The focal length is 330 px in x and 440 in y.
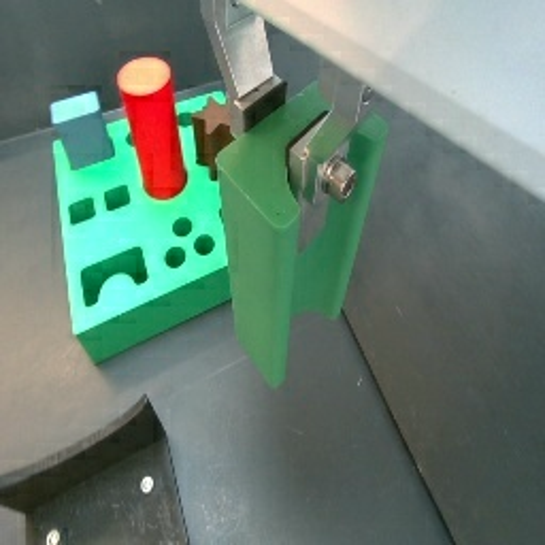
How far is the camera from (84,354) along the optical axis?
1.132 feet

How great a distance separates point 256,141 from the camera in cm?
12.6

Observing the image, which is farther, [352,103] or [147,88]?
[147,88]

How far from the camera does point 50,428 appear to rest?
0.31 meters

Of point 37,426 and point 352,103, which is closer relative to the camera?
point 352,103

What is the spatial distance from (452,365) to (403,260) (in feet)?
0.28

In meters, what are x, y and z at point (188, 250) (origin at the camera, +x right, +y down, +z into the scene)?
(-0.081, -0.018, 0.348)

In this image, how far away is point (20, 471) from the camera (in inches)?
9.43

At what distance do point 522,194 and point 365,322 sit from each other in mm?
160

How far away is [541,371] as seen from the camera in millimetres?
249

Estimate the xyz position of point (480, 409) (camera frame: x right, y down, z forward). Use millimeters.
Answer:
(177, 86, 273)

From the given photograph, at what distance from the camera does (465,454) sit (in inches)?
10.86

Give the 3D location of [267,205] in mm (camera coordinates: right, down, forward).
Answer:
(0, -17, 113)

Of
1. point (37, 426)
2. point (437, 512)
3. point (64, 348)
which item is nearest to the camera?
point (437, 512)

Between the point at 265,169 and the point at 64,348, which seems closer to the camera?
the point at 265,169

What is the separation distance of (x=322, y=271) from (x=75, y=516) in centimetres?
26.0

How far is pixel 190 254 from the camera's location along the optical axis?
0.35 metres

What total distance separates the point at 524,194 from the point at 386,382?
0.558 feet

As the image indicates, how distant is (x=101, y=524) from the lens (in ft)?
0.89

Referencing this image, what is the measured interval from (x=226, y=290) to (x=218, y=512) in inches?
6.40

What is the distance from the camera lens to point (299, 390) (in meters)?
0.34

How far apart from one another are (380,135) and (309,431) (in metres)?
0.24

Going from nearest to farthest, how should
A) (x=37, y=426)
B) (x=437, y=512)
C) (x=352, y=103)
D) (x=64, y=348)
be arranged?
(x=352, y=103)
(x=437, y=512)
(x=37, y=426)
(x=64, y=348)
